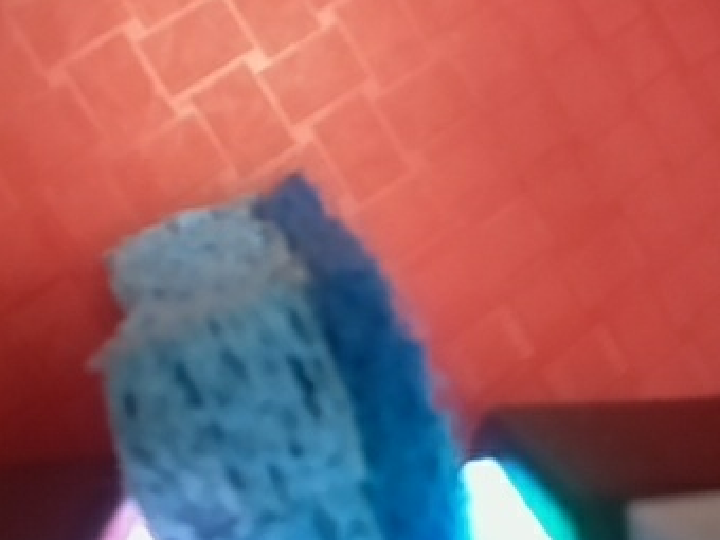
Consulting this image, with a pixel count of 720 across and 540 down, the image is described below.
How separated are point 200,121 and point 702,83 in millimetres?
56

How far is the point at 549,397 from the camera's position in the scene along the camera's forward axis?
0.247ft

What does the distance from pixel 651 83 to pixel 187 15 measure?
5.0 centimetres

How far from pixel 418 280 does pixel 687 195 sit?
3.3 cm

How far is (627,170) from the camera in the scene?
0.08m

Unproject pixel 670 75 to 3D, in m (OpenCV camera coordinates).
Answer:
(0.035, -0.022, 0.077)

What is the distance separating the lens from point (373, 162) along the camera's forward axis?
6.8cm

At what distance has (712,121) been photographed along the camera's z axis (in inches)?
3.09

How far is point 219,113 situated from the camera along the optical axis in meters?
0.06

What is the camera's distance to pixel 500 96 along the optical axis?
7.2cm

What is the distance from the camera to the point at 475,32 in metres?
0.07

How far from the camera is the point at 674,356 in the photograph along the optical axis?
0.08 metres

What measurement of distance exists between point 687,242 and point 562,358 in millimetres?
20

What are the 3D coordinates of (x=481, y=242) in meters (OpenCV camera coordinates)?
(0.012, -0.003, 0.072)

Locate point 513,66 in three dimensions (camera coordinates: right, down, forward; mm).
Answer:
(16, -21, 72)

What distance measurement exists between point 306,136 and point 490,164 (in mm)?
19

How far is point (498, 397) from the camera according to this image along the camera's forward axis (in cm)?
7.4
